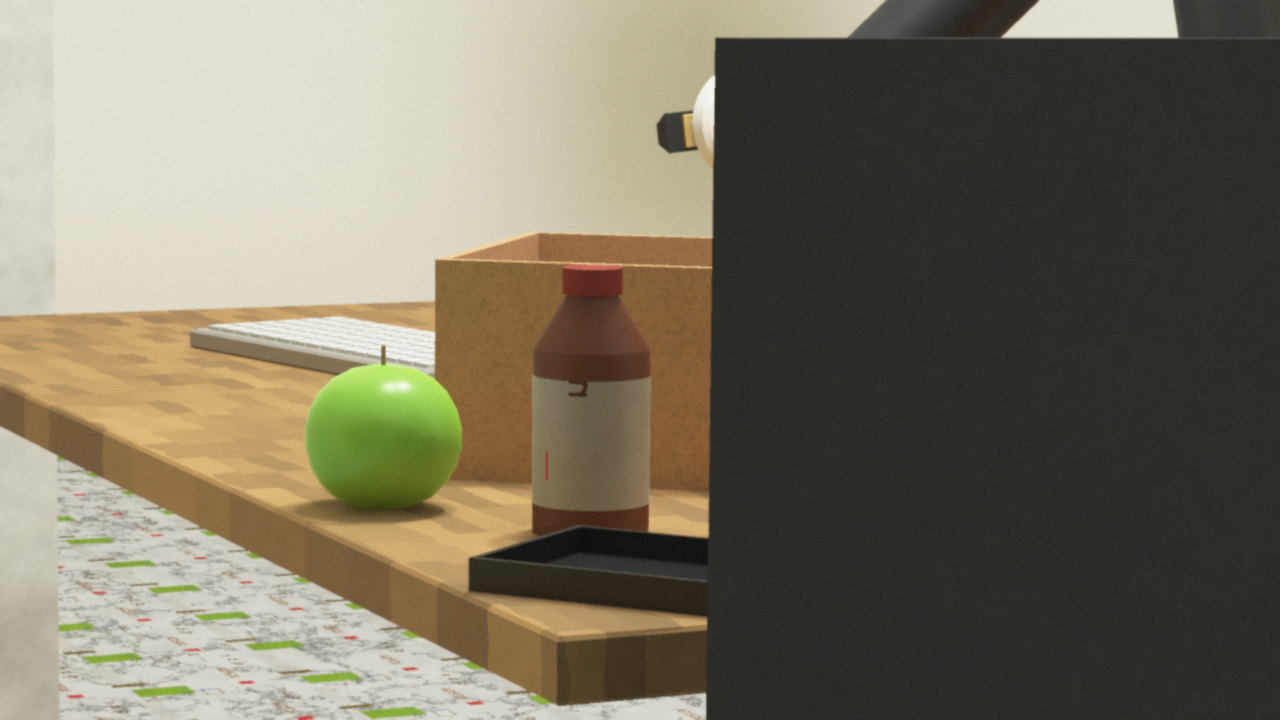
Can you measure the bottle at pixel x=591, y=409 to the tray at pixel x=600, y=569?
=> My estimate is 0.4 ft.
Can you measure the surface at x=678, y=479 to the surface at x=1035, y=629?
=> My estimate is 1.8 ft.
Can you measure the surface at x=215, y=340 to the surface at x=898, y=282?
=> My estimate is 4.1 ft.
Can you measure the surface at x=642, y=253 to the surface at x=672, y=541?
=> My estimate is 1.5 ft.
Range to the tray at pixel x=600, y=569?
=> Roughly 5.2 ft from the viewpoint.
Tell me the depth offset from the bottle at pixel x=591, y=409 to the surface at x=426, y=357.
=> It's 2.0 ft farther away.
